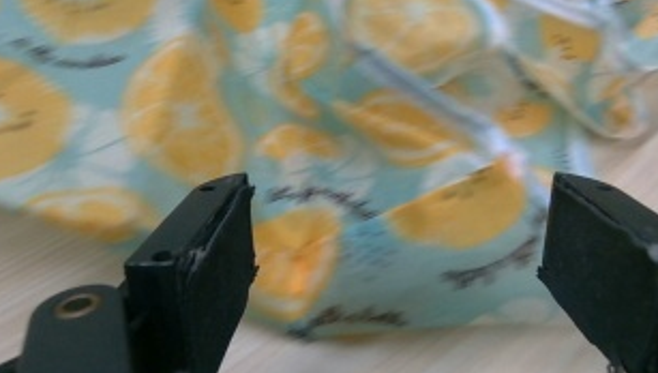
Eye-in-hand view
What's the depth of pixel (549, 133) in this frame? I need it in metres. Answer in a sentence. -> The camera is separated from pixel (549, 133) by 0.195 metres.
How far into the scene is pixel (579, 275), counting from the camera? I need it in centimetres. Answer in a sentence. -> Pixel (579, 275) has a depth from the camera of 8.2 centimetres.
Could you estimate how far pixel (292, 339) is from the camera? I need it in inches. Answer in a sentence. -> From the lens, pixel (292, 339) is about 5.9 inches away.
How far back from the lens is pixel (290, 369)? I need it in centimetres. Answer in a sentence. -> The range from the camera to pixel (290, 369) is 14.6 centimetres.
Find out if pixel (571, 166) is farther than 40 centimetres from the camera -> no
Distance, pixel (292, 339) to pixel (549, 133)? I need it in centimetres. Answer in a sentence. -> The distance of pixel (292, 339) from pixel (549, 133) is about 13.6 centimetres.
